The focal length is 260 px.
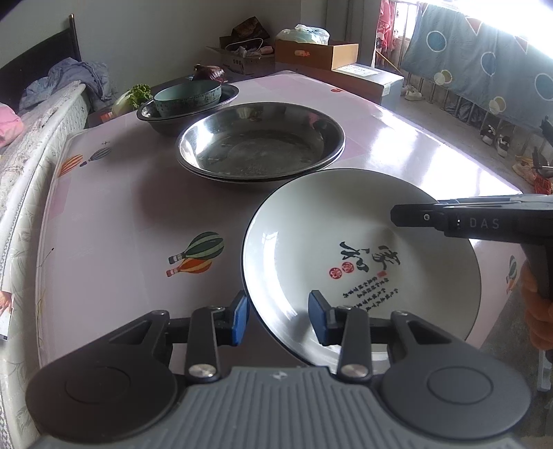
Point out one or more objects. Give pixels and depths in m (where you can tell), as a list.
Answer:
- stacked steel basins (261, 145): 0.316 m
- dark steel basin (162, 117)
- pink table (114, 214): 0.241 m
- teal bowl (188, 96)
- white ceramic plate (359, 255): 0.187 m

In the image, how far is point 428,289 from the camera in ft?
0.528

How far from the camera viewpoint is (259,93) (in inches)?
18.61

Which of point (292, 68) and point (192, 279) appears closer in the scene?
point (192, 279)

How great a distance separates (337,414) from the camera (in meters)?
0.044

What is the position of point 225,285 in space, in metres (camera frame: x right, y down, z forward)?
(-0.040, 0.039, 0.189)

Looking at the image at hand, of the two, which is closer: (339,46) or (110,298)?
(110,298)

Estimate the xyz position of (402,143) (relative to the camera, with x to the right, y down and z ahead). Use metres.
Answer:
(0.190, -0.138, 0.342)

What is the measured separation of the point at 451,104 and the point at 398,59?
729 mm

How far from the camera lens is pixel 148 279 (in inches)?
7.53

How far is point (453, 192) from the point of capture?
270 mm

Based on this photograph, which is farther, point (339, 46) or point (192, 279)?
point (339, 46)

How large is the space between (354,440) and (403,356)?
0.124ft

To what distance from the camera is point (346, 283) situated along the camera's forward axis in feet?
0.571

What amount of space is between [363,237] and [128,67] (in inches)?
75.33

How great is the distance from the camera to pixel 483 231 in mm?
111

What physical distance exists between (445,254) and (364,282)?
6.9cm

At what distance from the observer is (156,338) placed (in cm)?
7.2
